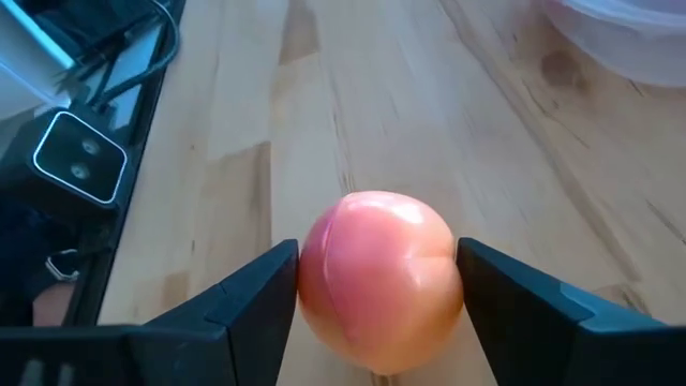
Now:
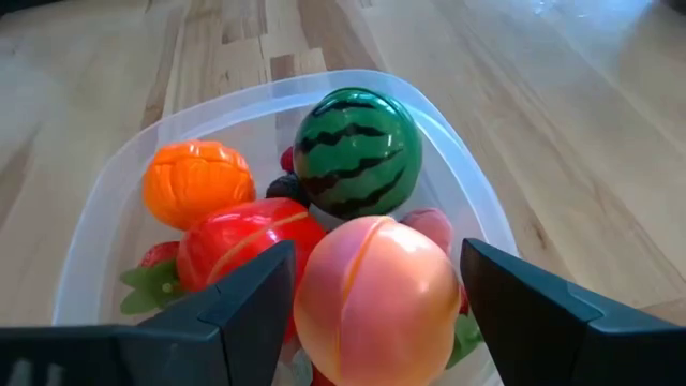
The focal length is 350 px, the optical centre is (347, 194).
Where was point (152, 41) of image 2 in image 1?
out of view
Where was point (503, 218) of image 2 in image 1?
out of view
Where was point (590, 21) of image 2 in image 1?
out of view
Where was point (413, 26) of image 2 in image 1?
out of view
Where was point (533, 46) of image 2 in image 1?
out of view
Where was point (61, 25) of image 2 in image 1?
out of view
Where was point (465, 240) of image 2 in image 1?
on the gripper
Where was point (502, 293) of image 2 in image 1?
on the gripper
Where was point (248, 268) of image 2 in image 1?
on the gripper
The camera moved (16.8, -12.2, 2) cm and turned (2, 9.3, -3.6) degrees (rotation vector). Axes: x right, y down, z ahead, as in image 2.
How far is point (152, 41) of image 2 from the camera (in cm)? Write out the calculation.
In image 1: out of view, so can't triangulate
Estimated depth ≈ 33.0 cm
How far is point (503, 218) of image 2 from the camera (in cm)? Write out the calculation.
In image 1: out of view, so can't triangulate
Estimated depth ≈ 17.9 cm
